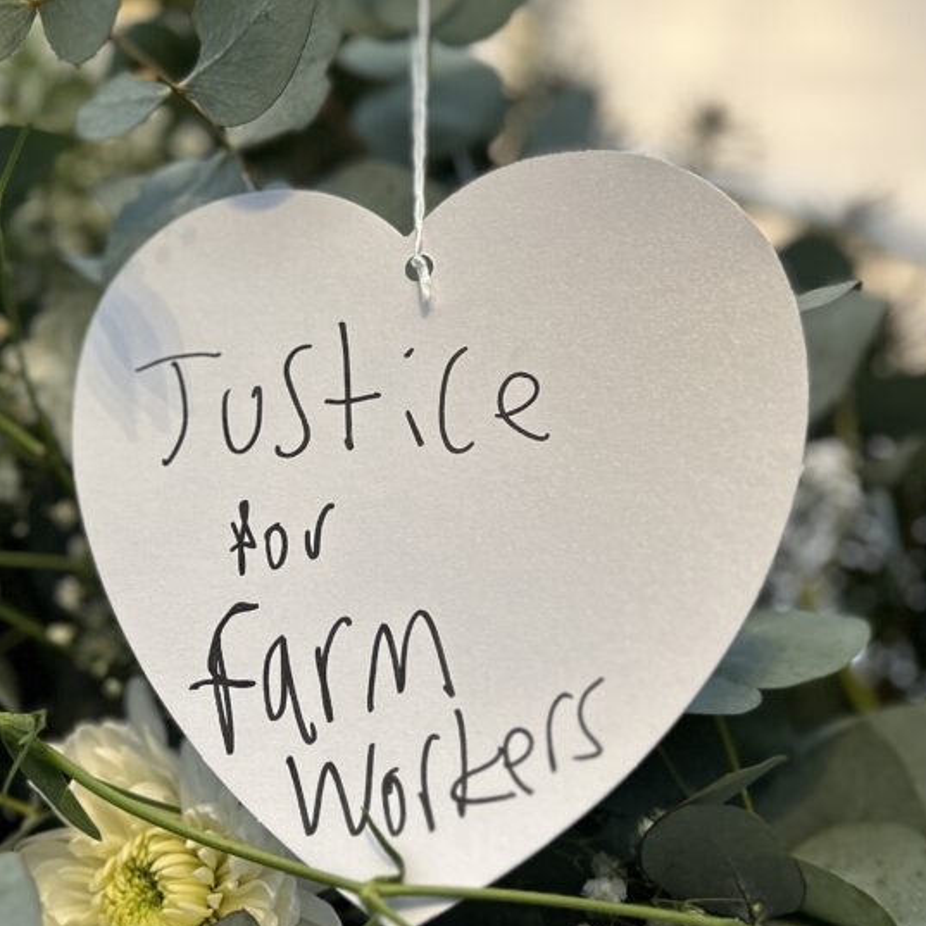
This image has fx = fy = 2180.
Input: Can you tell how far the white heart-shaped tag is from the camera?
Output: Estimated at 32.5 centimeters.
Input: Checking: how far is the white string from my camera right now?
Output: Somewhere near 35.1 centimeters.
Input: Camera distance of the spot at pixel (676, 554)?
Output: The depth is 31.2 centimeters.
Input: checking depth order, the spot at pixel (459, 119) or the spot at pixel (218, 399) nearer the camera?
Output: The spot at pixel (218, 399) is the nearer one.
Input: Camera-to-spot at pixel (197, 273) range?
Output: About 34.5 centimeters.
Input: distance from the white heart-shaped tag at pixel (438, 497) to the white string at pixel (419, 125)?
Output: About 6.5 centimeters, straight-line.
